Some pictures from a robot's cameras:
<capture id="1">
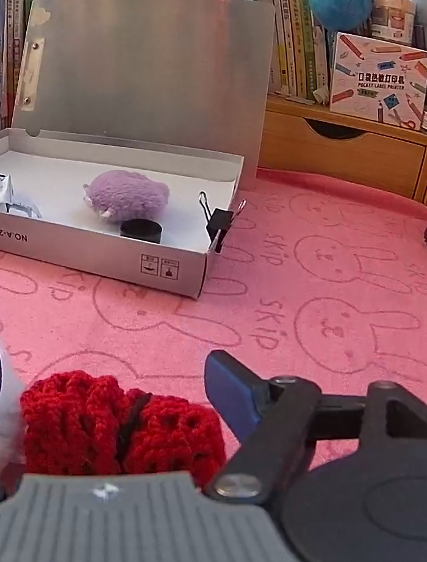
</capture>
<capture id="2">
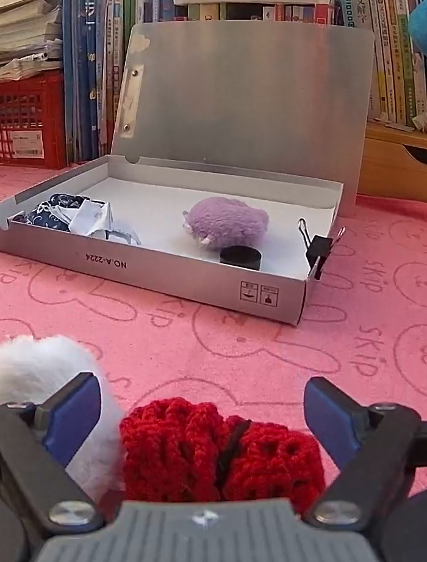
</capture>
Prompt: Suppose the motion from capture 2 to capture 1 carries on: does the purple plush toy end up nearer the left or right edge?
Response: left

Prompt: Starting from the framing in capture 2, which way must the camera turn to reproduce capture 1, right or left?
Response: right

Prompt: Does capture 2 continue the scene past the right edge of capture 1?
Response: no

